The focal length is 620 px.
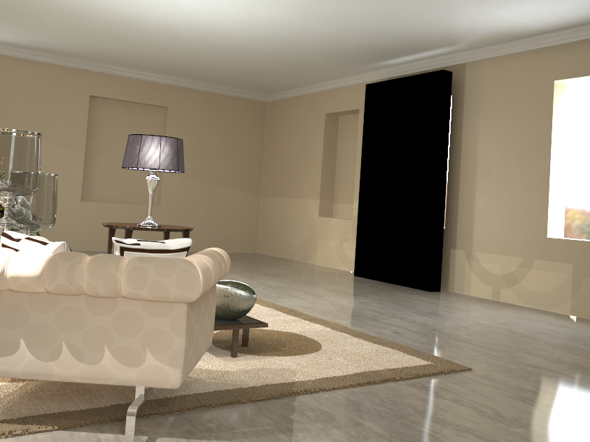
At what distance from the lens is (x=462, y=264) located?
5.94 metres

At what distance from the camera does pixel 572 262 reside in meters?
4.98

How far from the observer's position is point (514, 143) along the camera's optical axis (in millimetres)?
5470

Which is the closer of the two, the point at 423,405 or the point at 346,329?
the point at 423,405

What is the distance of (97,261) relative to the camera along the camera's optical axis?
1908 millimetres

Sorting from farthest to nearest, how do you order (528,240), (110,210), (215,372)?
1. (110,210)
2. (528,240)
3. (215,372)

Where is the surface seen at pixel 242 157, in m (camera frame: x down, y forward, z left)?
(-0.93, 8.99, 0.76)

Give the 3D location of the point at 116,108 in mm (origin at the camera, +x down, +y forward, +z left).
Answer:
(-1479, 8097, 2332)

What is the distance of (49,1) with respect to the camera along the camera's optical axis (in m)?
5.34

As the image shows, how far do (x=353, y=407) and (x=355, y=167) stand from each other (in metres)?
5.56

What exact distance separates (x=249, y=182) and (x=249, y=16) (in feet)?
12.9

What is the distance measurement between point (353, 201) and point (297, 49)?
197 cm

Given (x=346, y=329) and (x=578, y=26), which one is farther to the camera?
(x=578, y=26)

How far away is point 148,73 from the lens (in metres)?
8.12

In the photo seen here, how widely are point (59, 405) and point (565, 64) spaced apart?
4623 millimetres

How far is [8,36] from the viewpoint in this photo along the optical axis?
673cm

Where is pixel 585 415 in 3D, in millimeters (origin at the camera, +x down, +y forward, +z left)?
(755, 2434, -1128)

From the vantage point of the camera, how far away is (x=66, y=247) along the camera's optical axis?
6.62ft

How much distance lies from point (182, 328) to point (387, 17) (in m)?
3.89

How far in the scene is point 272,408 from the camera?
7.58 feet

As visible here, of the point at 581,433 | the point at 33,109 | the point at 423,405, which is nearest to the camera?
the point at 581,433

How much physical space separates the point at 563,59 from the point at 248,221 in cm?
519

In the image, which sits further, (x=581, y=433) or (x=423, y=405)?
(x=423, y=405)
